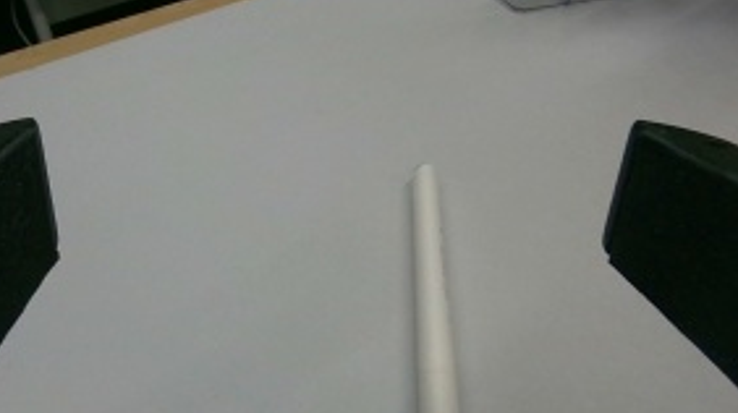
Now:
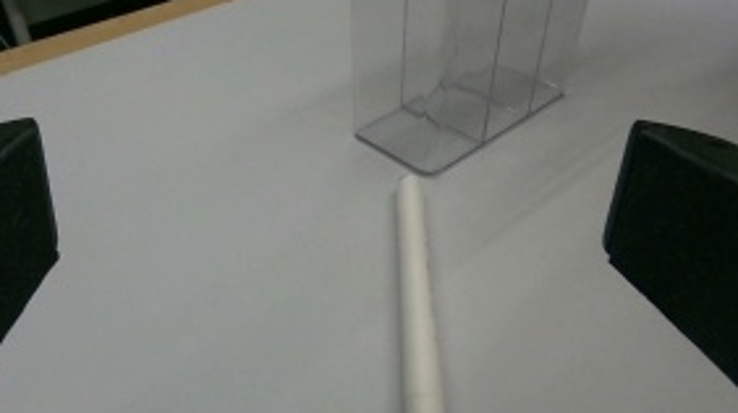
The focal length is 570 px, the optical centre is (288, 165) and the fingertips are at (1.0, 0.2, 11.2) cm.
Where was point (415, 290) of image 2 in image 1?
[430, 273]
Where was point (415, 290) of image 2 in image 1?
[430, 273]
